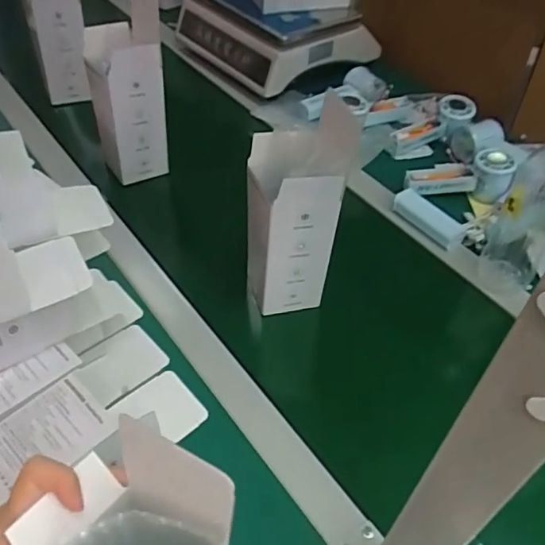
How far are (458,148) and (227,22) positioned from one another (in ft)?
1.49

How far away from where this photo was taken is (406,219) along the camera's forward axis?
771mm

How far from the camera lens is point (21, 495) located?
0.30 meters

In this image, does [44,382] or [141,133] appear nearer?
[44,382]

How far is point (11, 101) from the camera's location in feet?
2.91

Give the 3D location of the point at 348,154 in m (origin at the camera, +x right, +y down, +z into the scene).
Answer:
(0.069, -0.107, 0.501)

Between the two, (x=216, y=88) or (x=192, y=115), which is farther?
(x=192, y=115)

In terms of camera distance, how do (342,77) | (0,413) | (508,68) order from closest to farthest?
(0,413) < (342,77) < (508,68)

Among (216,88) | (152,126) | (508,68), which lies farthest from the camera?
(508,68)

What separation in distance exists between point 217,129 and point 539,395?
113.1cm

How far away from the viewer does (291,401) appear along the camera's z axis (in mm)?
878

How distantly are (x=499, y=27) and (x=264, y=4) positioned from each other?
52.6cm

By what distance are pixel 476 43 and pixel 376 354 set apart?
2.533 feet

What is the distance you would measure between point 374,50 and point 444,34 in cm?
19.6

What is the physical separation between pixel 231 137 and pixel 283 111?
31.4 centimetres

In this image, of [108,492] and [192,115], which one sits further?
[192,115]

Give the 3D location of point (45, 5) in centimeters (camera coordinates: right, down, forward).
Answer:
(-33.7, -39.8, 82.1)

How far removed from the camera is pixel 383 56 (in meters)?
1.14

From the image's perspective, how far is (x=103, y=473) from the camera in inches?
12.75

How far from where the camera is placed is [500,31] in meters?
1.18

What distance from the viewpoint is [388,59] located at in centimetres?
115.2

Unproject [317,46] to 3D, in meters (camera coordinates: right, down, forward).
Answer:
(0.079, -0.395, 0.966)

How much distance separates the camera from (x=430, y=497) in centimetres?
30.2
